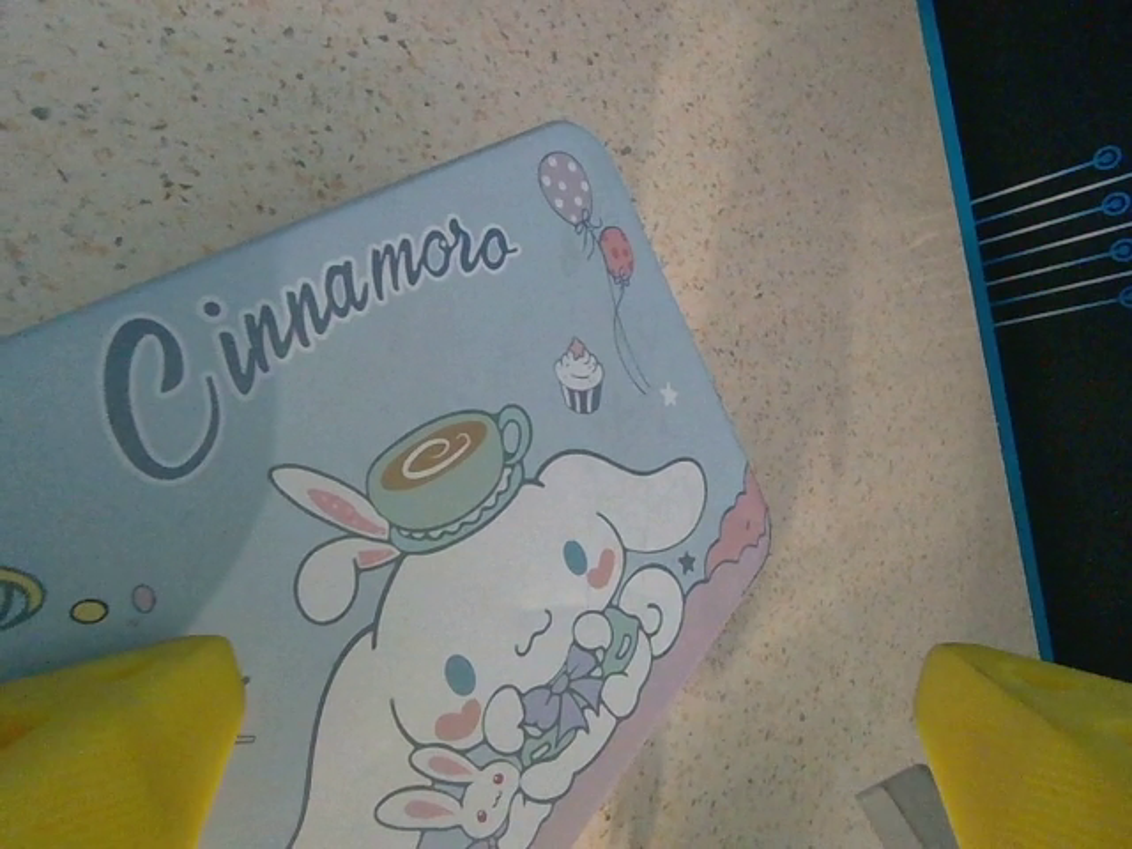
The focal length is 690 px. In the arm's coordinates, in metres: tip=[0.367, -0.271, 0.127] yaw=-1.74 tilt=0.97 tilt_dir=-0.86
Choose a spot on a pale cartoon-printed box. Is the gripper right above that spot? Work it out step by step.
Pale cartoon-printed box: at (356, 533)
Where the gripper would land: (426, 651)
Gap right in the picture ≈ -0.016 m
Gap up in the picture ≈ 0.020 m
Picture right, in the arm's axes = (cos(yaw), sin(yaw)) = (cos(-1.74), sin(-1.74)) = (-0.168, -0.986)
Picture up, in the arm's axes = (-sin(yaw), cos(yaw)) = (0.986, -0.168)
Move = gap right × picture right + gap up × picture up = -0.016 × (-0.168, -0.986) + 0.020 × (0.986, -0.168) = (0.022, 0.012) m
Target = tip + move = (0.367, -0.271) + (0.022, 0.012) = (0.389, -0.259) m
Length of the move = √(0.022² + 0.012²) = 0.025 m
Lined up (within 0.02 m)? 0.025 ≥ 0.02, so no
